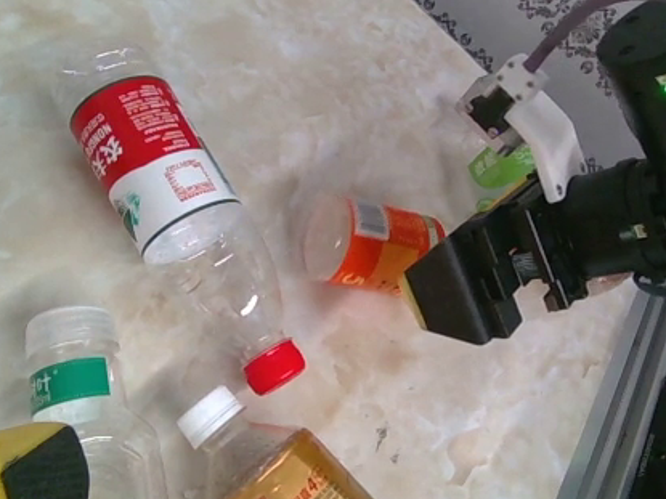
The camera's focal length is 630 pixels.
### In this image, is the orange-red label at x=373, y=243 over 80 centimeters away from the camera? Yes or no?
No.

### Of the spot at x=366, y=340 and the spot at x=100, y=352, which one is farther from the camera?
spot at x=366, y=340

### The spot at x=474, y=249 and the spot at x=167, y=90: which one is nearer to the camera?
spot at x=474, y=249

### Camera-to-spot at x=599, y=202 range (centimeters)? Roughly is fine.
30

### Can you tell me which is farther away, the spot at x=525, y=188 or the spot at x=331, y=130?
spot at x=331, y=130

